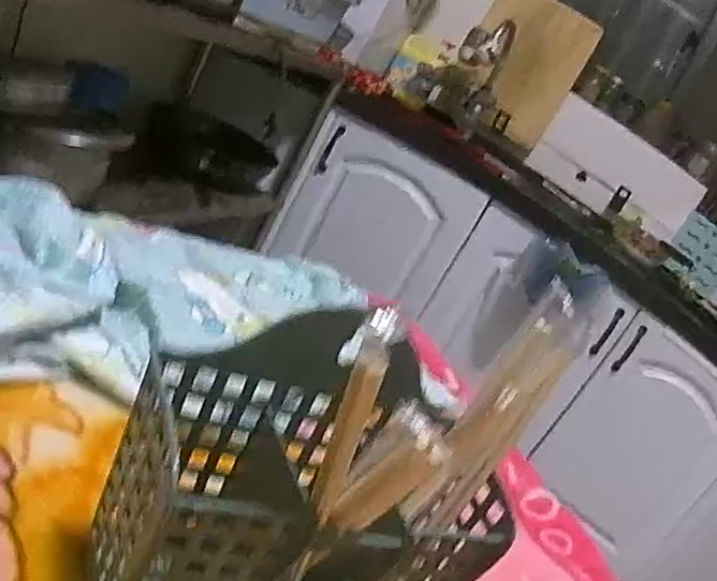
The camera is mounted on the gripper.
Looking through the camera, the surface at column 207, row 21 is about ninety-four centimetres away.
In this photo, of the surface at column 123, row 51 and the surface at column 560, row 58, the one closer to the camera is the surface at column 123, row 51.
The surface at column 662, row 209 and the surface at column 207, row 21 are one hundred forty-four centimetres apart.
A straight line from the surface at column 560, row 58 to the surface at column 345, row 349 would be one hundred eighty-three centimetres long.
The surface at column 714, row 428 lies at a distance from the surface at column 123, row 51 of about one hundred fifty-six centimetres.
